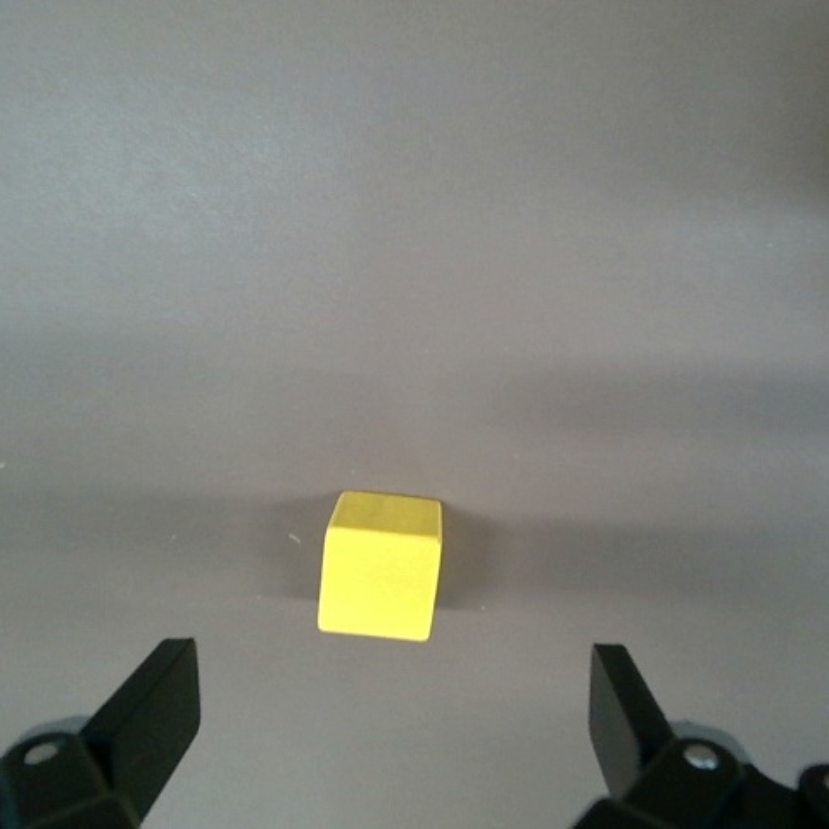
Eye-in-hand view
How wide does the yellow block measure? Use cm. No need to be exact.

5 centimetres

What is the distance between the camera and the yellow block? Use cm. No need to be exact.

28 centimetres

